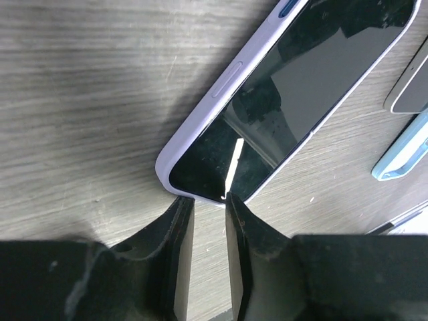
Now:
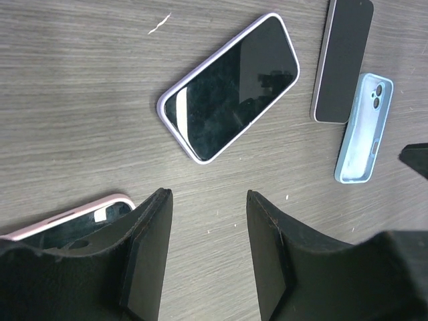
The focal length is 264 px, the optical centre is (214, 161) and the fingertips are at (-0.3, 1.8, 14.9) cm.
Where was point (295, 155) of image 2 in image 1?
[342, 153]
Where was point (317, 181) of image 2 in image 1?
[352, 178]
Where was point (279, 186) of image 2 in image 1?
[308, 190]
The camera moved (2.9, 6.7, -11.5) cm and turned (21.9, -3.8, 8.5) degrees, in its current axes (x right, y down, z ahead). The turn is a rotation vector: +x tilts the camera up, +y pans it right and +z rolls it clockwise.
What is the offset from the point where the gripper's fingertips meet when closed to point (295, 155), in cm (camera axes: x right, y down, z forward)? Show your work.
Same point in image 1: (342, 153)
Lens distortion: small
Corrected for the turn = (342, 153) rotated by (-21.9, 3.8, -8.5) degrees = (377, 236)
Disparity in x = 377 - 295 = 82 px
Pixels from centre = 377 - 214 = 163 px
Depth = (focal length * move right - pixels from centre * move ahead) / disparity = (264 * 2.9 - 163 * (-11.5)) / 82 = (765.6 - (-1874.5)) / 82 = 2640.1 / 82 = 32.2 cm
Right of the camera = (x - centre x) * depth / focal length = (295 - 214) * 32.2 / 264 = 9.9 cm
Down from the camera = (y - centre y) * depth / focal length = (155 - 161) * 32.2 / 264 = -0.7 cm
Offset = (right, down, depth) - fingertips = (9.9, -0.7, 32.2) - (-0.3, 1.8, 14.9) = (10.2, -2.5, 17.3) cm
Would closing now pinch that exact spot? no
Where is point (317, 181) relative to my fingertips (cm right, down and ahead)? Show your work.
Same point in image 1: (352, 178)
Lens distortion: small
Corrected for the turn = (352, 178) rotated by (-21.9, 3.8, -8.5) degrees = (399, 264)
Disparity in y = 264 - 181 = 83 px
Pixels from centre = 264 - 161 = 103 px
Depth = (focal length * move down - pixels from centre * move ahead) / disparity = (264 * 6.7 - 103 * (-11.5)) / 83 = (1768.8 - (-1184.5)) / 83 = 2953.3 / 83 = 35.6 cm
Right of the camera: about 14.0 cm
Down from the camera: about 2.7 cm
Offset = (right, down, depth) - fingertips = (14.0, 2.7, 35.6) - (-0.3, 1.8, 14.9) = (14.3, 0.9, 20.7) cm
Would closing now pinch that exact spot? no
